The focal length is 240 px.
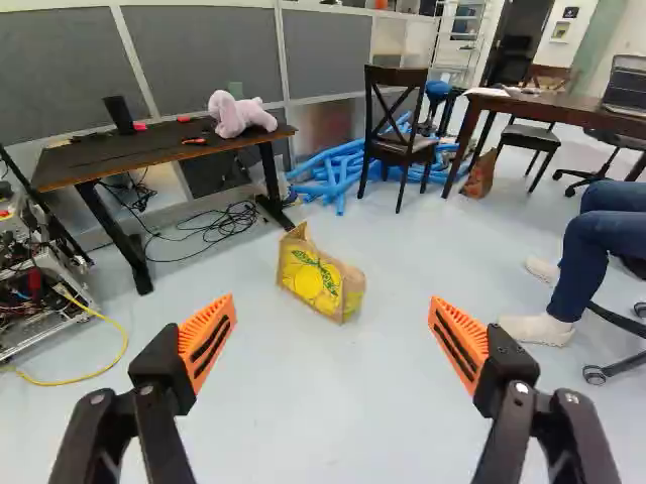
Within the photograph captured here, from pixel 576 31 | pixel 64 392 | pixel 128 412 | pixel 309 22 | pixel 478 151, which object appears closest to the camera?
pixel 128 412

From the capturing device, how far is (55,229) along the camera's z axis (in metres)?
1.133

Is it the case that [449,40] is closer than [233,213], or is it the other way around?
[233,213]

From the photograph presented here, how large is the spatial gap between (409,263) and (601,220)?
2.698 ft

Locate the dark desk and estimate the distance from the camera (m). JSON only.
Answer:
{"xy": [160, 156], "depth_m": 0.974}

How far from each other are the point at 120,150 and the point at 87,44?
608 mm

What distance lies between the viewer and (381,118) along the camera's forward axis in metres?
2.162

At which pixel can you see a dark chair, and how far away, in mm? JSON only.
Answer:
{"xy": [399, 146], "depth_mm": 1600}

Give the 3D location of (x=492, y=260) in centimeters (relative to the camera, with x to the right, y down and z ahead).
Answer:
(97.8, 5.2, 146.7)

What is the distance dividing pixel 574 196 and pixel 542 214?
60.6cm

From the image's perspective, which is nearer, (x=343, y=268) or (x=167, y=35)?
(x=343, y=268)

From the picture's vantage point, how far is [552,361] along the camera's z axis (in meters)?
1.014

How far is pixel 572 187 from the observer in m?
2.063

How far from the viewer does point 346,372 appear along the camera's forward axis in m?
0.968

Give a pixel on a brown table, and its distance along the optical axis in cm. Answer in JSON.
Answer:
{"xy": [564, 107], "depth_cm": 115.8}

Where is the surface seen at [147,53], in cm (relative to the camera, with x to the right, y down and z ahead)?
(-95.9, -103.5, 121.5)

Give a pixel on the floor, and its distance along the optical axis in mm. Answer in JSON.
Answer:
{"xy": [333, 402], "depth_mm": 886}

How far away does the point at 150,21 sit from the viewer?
1.150m

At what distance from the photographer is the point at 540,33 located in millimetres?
4359

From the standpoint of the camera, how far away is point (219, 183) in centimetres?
179.8

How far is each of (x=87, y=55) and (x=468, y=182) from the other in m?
2.513
